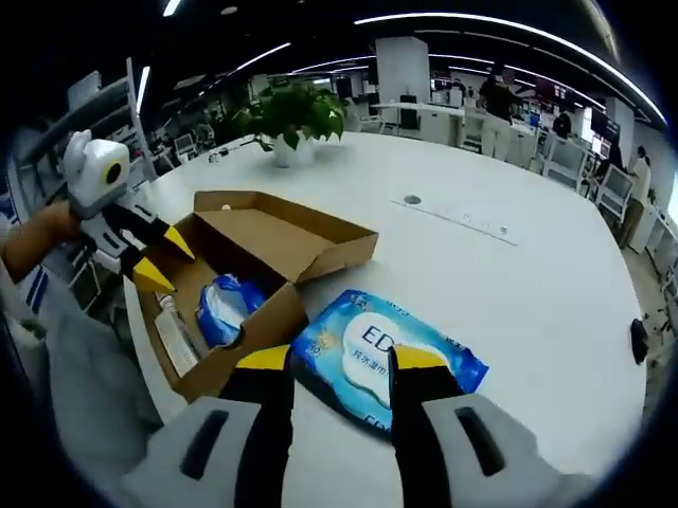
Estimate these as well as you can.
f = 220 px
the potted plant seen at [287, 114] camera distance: 55.3 centimetres
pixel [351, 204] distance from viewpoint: 47.4 centimetres
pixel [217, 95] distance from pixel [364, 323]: 677.5 centimetres
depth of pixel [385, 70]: 397.8 centimetres
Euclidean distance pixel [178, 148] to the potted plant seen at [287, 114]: 492.3 centimetres
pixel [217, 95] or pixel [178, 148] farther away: Pixel [217, 95]
